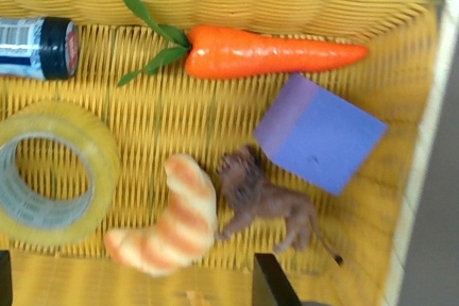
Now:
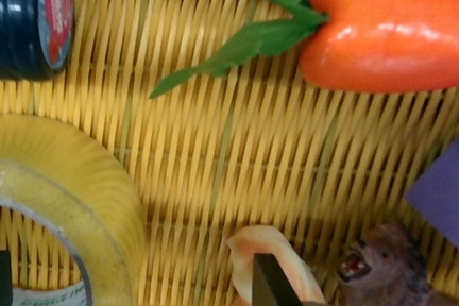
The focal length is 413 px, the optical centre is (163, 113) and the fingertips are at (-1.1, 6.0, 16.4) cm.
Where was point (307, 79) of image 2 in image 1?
[190, 74]
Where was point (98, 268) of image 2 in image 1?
[95, 168]
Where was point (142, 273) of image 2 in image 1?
[120, 185]
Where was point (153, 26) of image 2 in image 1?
[118, 51]
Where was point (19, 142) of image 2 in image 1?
[54, 111]
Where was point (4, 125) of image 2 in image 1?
[44, 105]
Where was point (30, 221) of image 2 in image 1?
[57, 156]
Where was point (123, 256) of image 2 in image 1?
[109, 164]
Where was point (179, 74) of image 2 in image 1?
[130, 74]
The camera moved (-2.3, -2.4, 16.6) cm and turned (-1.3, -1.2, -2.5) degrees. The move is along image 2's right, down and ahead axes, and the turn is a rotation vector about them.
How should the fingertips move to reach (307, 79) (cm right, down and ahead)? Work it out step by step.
Same point in image 1: (190, 74)
Lens distortion: small
With the camera's turn undone = (190, 74) rotated by (1.3, 1.2, 2.5) degrees = (201, 66)
Shift in x = 201 - 307 = -106 px
Pixels from centre = 201 - 163 = 38 px
Depth = (focal length * move right - pixels from centre * move ahead) / shift = (413 * (-2.3) - 38 * 16.6) / (-106) = (-949.9 - 630.8) / (-106) = -1580.7 / (-106) = 14.9 cm
Right of the camera = (x - centre x) * depth / focal length = (307 - 163) * 14.9 / 413 = 5.2 cm
Down from the camera = (y - centre y) * depth / focal length = (79 - 113) * 14.9 / 413 = -1.2 cm
Offset = (right, down, depth) - fingertips = (5.2, -1.2, 14.9) - (-1.1, 6.0, 16.4) = (6.3, -7.2, -1.5) cm
Between the fingers? no
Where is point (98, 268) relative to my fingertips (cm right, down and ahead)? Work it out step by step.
Same point in image 1: (95, 168)
Lens distortion: small
With the camera's turn undone = (95, 168) rotated by (1.3, 1.2, 2.5) degrees = (102, 156)
Shift in y = 156 - 268 = -112 px
Pixels from centre = 156 - 113 = 43 px
Depth = (focal length * move down - pixels from centre * move ahead) / shift = (413 * (-2.4) - 43 * 16.6) / (-112) = (-991.2 - 713.8) / (-112) = -1705 / (-112) = 15.2 cm
Right of the camera = (x - centre x) * depth / focal length = (98 - 163) * 15.2 / 413 = -2.4 cm
Down from the camera = (y - centre y) * depth / focal length = (268 - 113) * 15.2 / 413 = 5.7 cm
Offset = (right, down, depth) - fingertips = (-2.4, 5.7, 15.2) - (-1.1, 6.0, 16.4) = (-1.3, -0.3, -1.2) cm
Between the fingers? yes
